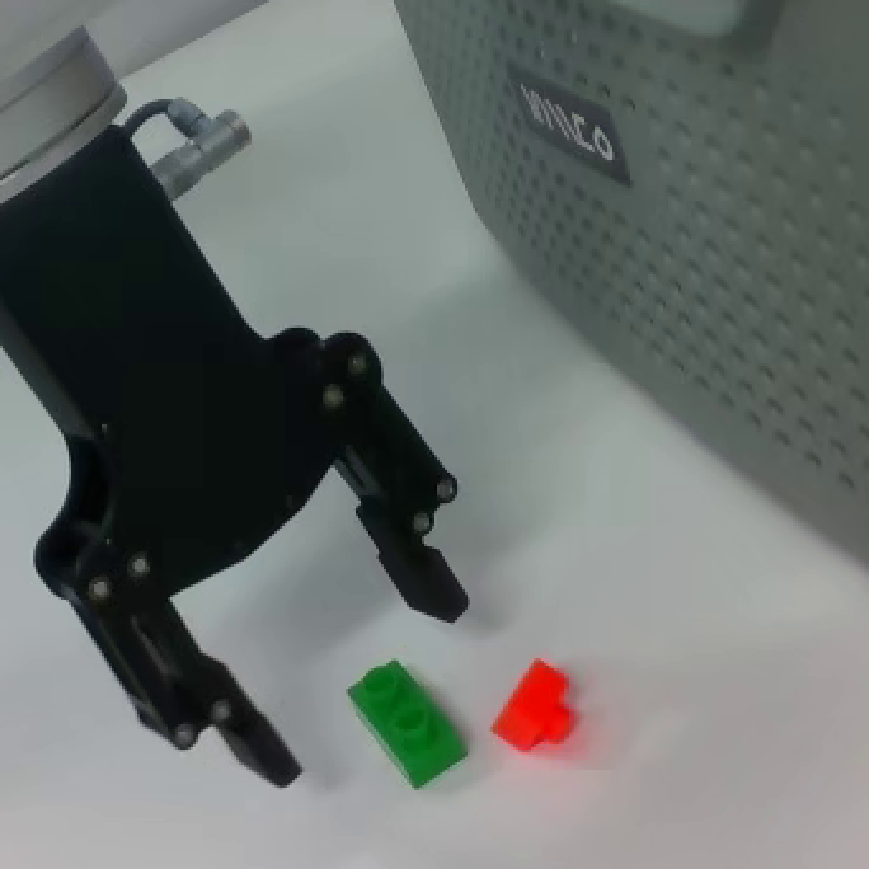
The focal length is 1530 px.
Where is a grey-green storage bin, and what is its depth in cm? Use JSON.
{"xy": [758, 189], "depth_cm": 30.8}
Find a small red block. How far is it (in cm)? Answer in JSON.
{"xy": [534, 717], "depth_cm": 36.1}
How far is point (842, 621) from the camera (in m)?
0.362
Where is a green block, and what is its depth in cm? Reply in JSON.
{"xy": [397, 710], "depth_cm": 38.3}
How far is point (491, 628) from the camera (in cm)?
40.2
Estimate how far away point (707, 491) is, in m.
0.409
